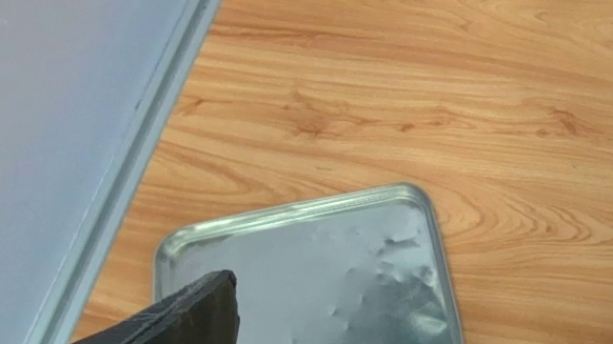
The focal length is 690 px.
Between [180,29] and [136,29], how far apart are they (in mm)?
50

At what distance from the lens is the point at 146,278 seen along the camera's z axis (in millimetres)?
477

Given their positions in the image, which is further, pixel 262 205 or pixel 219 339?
pixel 262 205

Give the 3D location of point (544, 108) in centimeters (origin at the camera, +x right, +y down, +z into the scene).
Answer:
(17.0, -4.6, 47.3)

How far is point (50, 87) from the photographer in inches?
20.17

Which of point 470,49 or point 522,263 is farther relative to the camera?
point 470,49

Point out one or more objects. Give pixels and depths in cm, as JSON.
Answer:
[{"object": "flat silver lid", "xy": [317, 328], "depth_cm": 43.0}]

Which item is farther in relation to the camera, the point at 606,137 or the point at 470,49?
the point at 470,49

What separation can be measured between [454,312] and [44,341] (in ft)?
0.975

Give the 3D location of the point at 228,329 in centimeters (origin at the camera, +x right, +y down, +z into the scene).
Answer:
(-1.6, 3.3, 14.5)

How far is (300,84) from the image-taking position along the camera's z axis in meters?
0.529

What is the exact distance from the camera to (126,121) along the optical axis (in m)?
0.597

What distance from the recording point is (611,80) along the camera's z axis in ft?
1.551

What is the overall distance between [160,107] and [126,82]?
1.28 inches

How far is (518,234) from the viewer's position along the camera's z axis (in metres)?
0.432

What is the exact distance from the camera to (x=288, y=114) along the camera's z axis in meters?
0.518

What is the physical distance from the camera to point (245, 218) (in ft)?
1.567

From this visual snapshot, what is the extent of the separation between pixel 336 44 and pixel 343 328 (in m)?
0.228
